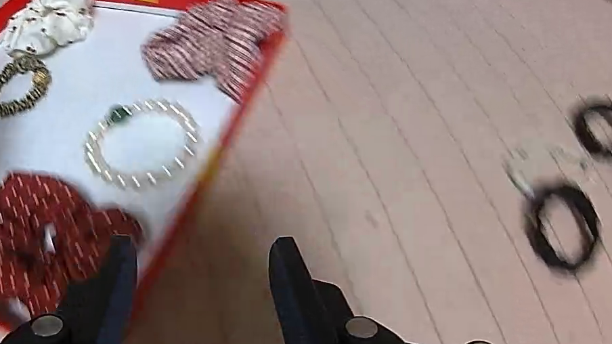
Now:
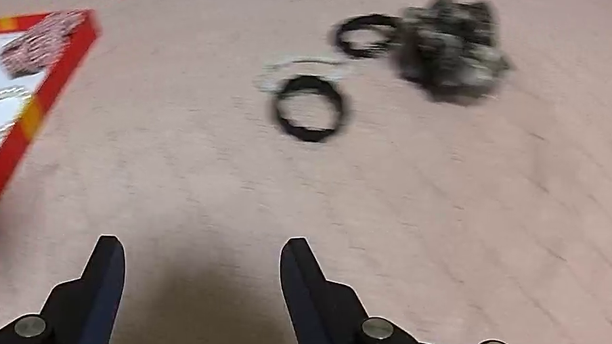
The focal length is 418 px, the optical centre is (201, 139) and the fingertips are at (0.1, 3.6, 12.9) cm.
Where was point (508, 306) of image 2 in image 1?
out of view
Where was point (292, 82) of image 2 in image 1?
[551, 187]
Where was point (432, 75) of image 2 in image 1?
out of view
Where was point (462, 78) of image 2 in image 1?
out of view
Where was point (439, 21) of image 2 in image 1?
out of view
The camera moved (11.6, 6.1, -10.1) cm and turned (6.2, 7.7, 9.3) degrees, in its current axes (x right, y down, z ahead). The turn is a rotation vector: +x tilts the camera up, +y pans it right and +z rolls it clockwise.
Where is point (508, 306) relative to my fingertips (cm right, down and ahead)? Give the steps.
In image 1: out of view, so can't triangulate
Estimated depth ≈ 17.1 cm
Right of the camera ≈ 17.0 cm
Down from the camera ≈ 9.3 cm
From the fingertips = (right, down, depth) − fingertips = (17.0, 9.3, 17.1) − (0.1, 3.6, 12.9) = (16.9, 5.7, 4.2) cm
Would closing now pinch that exact spot? no
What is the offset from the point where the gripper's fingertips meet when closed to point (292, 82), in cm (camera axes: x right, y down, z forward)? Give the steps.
In image 1: (551, 187)
Lens distortion: too large to triangulate
Estimated depth ≈ 30.6 cm
Right of the camera ≈ 6.8 cm
Down from the camera ≈ -4.3 cm
From the fingertips = (right, down, depth) − fingertips = (6.8, -4.3, 30.6) − (0.1, 3.6, 12.9) = (6.7, -7.9, 17.7) cm
Would closing now pinch that exact spot? no
